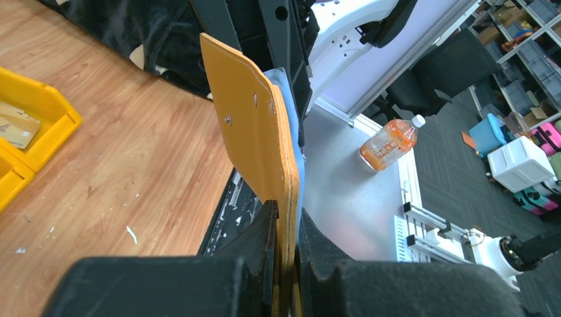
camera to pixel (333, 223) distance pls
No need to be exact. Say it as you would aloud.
sixty-eight centimetres

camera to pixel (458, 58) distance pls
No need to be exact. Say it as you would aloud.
two hundred twenty-three centimetres

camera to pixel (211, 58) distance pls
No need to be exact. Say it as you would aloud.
fifteen centimetres

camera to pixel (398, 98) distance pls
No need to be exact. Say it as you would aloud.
two hundred seven centimetres

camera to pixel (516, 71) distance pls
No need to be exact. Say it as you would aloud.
four hundred five centimetres

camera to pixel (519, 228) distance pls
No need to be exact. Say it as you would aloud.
three hundred centimetres

